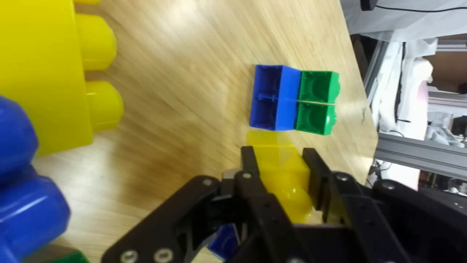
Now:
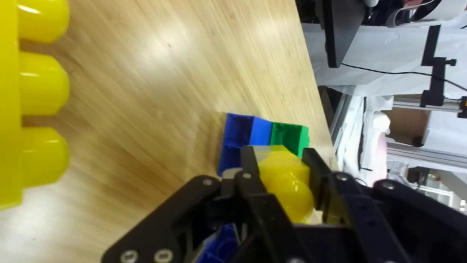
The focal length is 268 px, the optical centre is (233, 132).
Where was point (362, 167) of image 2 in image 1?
[399, 119]
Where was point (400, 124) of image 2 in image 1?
[444, 70]
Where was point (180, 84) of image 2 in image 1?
[209, 37]
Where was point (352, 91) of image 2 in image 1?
[389, 37]
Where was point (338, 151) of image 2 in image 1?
[373, 103]
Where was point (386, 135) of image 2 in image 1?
[428, 83]
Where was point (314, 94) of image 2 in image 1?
[345, 42]
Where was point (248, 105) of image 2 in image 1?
[275, 54]
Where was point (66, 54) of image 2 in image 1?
[107, 14]
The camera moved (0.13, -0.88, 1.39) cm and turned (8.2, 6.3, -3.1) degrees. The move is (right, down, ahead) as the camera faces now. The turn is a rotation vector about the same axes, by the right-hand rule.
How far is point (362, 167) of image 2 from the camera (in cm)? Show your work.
In image 1: (399, 119)
Lens distortion: small
Without the rotation = (399, 119) rotated by (-8.2, -6.3, 3.1) degrees = (361, 165)
Parallax in y = 165 - 167 = -2 px, too small to triangulate
Depth ≈ 115.7 cm
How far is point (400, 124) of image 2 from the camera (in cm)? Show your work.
In image 1: (444, 70)
Lens distortion: small
Without the rotation = (444, 70) rotated by (-8.2, -6.3, 3.1) degrees = (398, 122)
Parallax in x = 398 - 400 = -2 px, too small to triangulate
Depth ≈ 156.0 cm
